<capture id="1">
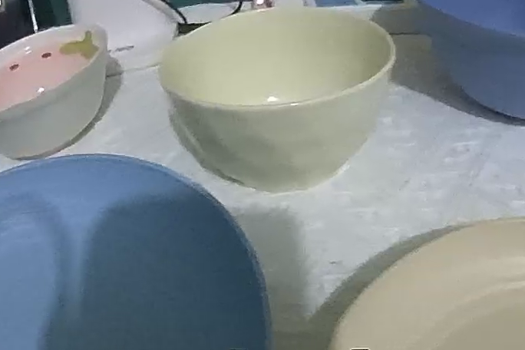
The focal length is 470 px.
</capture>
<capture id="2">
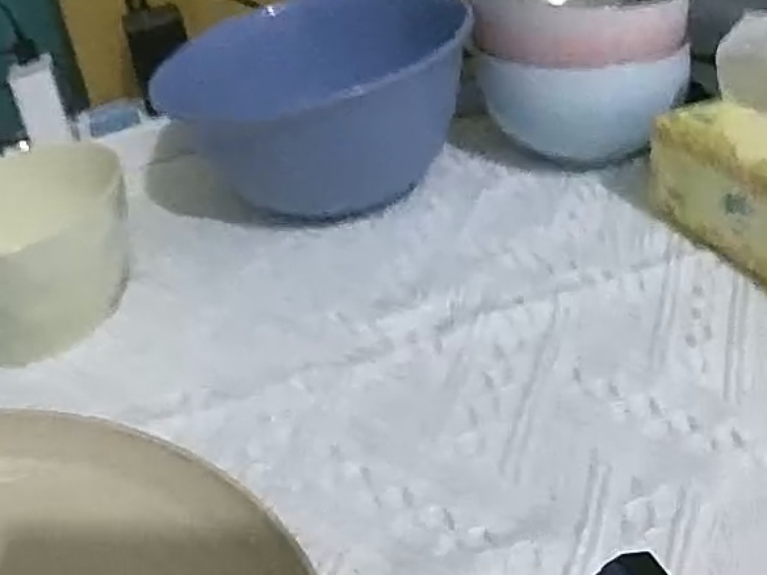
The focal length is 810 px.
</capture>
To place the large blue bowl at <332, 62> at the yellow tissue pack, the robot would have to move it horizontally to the right in the image.
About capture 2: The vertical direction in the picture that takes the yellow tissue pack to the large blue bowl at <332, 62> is up.
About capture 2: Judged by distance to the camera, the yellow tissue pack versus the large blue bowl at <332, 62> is closer.
